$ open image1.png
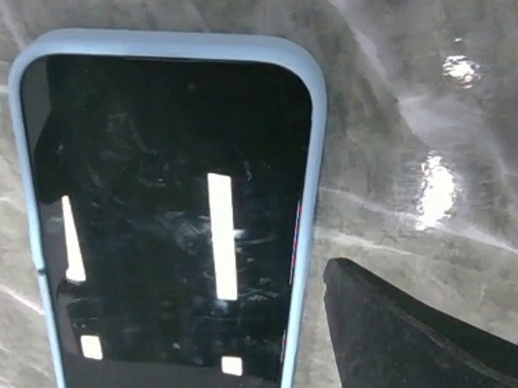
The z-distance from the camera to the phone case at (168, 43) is 13 cm.
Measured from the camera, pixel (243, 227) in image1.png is 15 cm away.
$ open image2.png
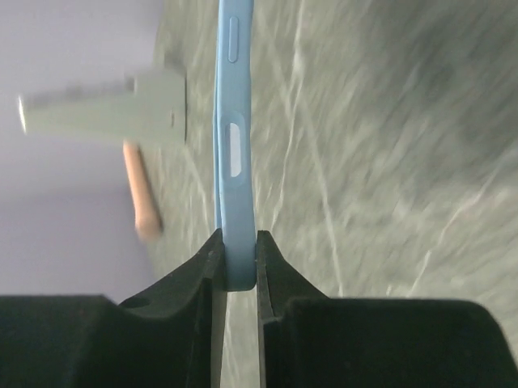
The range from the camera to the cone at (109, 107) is 44 cm.
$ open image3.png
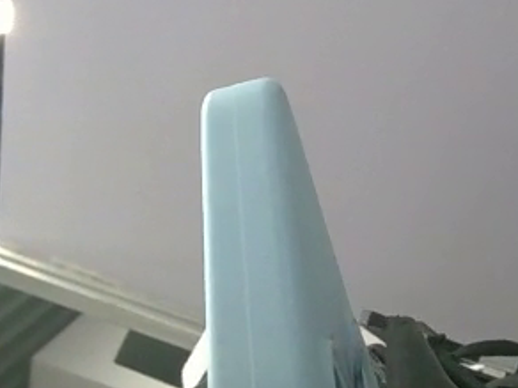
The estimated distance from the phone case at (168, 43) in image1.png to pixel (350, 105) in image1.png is 5 cm.
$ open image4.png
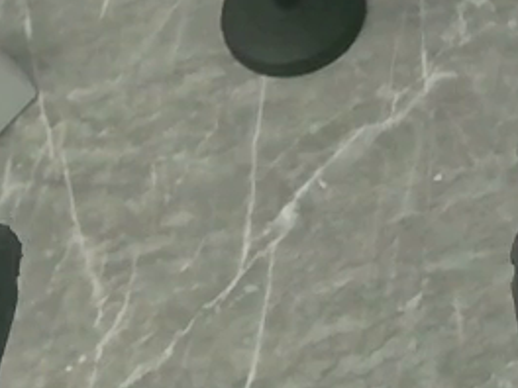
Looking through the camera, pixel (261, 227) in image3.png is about 9 cm away.
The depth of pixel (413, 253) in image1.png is 17 cm.
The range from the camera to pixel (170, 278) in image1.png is 17 cm.
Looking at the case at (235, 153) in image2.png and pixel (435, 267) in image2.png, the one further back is pixel (435, 267) in image2.png.
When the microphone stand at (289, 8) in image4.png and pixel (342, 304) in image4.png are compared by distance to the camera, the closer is pixel (342, 304) in image4.png.
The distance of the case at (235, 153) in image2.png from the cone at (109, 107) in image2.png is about 38 cm.
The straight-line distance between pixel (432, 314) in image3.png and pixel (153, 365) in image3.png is 42 cm.
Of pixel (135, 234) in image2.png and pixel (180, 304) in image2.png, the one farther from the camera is pixel (135, 234) in image2.png.
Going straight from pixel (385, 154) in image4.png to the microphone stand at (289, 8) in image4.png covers 14 cm.
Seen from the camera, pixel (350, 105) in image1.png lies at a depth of 15 cm.
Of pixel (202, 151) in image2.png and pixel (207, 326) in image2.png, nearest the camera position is pixel (207, 326) in image2.png.
